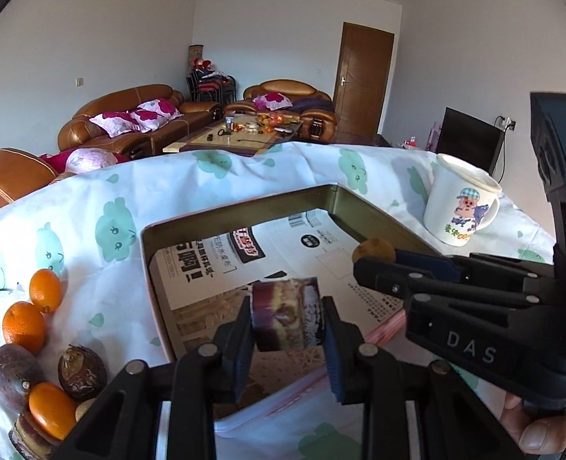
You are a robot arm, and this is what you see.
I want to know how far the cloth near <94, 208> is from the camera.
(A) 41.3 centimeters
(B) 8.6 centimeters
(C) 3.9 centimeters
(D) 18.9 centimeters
D
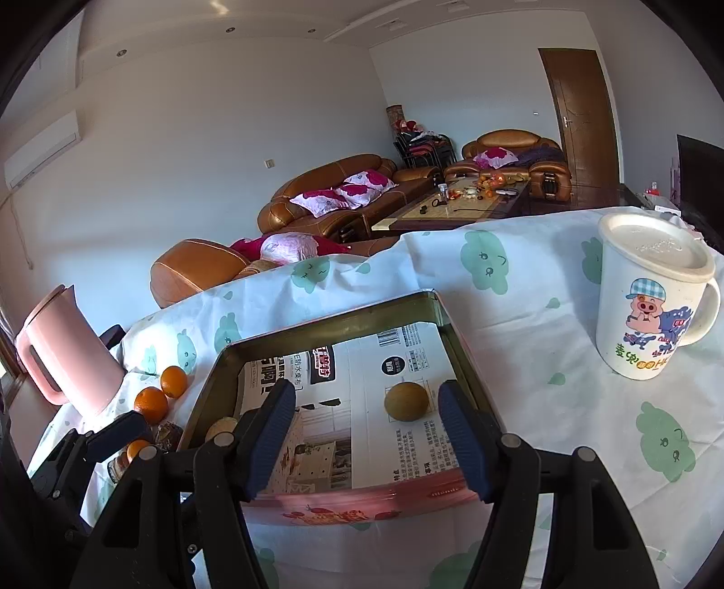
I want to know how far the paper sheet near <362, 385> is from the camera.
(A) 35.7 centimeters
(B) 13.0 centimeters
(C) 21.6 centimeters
C
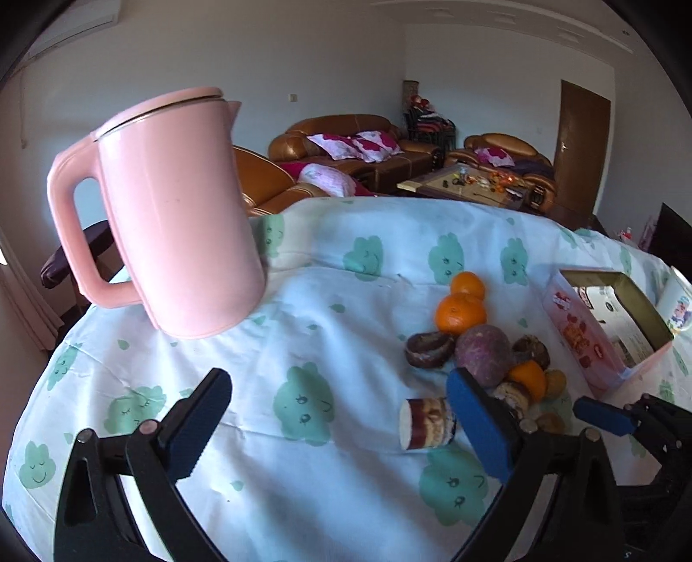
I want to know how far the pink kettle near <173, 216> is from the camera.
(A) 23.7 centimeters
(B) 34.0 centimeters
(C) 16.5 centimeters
C
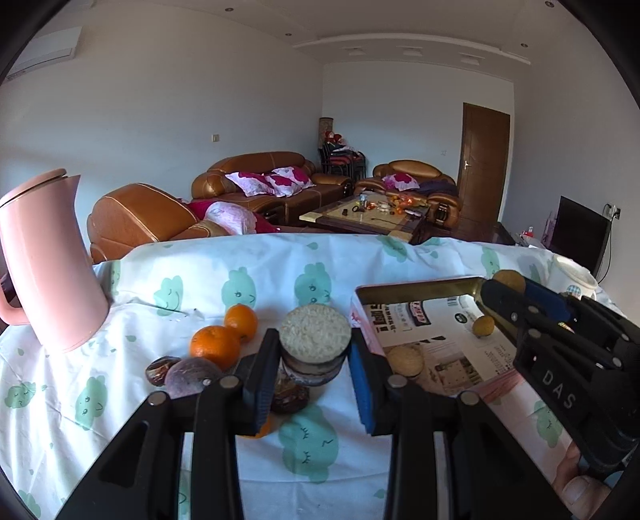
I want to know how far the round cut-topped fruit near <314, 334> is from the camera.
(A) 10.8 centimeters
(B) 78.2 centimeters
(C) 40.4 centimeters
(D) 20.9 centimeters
A
